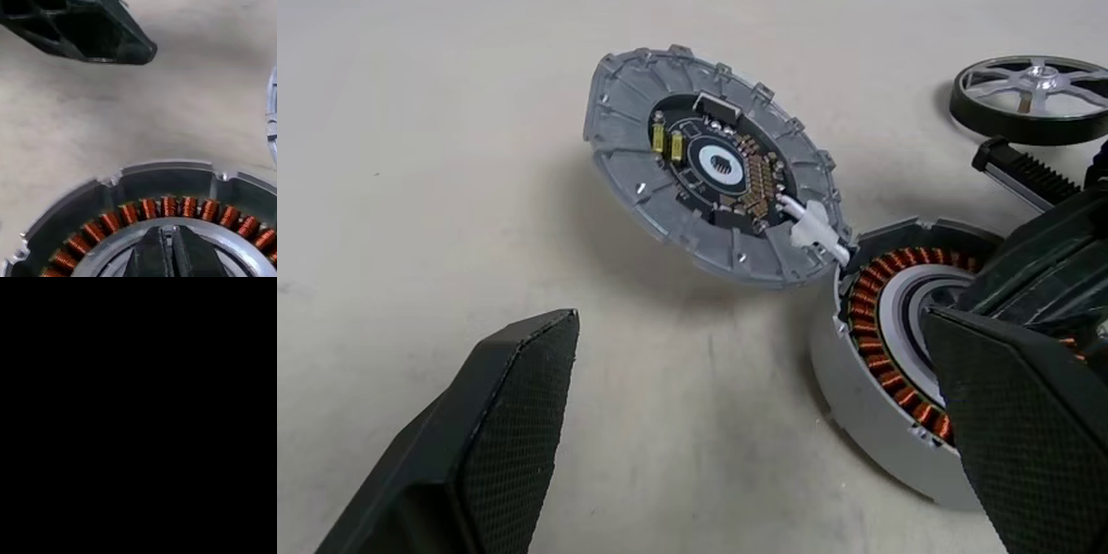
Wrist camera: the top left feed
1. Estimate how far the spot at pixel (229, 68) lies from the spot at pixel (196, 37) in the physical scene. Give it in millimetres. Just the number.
28
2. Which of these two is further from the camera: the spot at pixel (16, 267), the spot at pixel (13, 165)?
spot at pixel (13, 165)
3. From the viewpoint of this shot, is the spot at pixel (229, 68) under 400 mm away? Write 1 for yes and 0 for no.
1
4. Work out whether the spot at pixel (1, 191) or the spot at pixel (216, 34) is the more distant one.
spot at pixel (216, 34)
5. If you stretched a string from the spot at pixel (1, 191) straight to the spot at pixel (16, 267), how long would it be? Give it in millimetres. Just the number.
59
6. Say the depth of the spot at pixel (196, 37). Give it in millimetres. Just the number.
213
